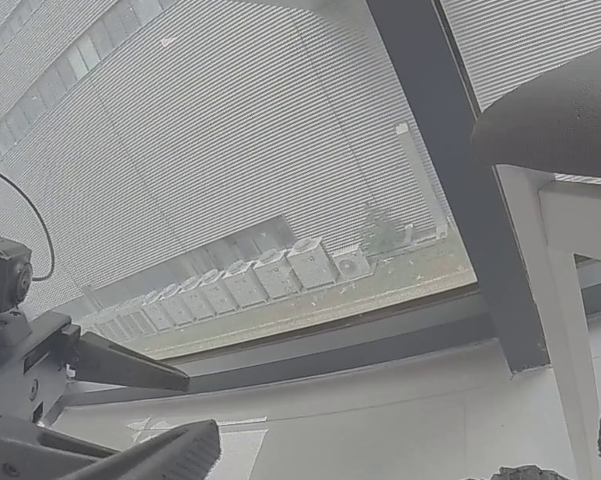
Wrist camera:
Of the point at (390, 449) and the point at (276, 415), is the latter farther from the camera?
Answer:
yep
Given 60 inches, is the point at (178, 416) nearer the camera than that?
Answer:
yep
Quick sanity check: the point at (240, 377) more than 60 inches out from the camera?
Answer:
nope
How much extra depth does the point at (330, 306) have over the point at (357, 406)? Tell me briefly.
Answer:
Looks like 7.9 inches.
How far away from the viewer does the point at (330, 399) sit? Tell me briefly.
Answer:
29.0 inches, roughly.
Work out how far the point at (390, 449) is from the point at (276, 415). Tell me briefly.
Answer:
About 10.2 inches apart.
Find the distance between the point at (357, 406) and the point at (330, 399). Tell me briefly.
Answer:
Around 2.6 inches, point to point.
